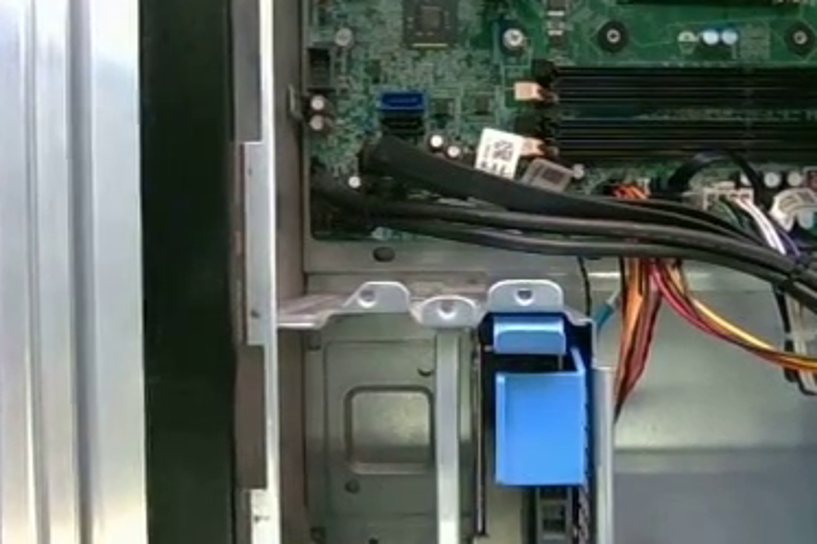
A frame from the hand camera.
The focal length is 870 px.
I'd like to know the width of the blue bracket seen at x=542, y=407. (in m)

0.02m

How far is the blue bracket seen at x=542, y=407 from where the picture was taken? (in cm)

Around 20cm.

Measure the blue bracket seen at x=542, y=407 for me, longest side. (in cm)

close to 4cm

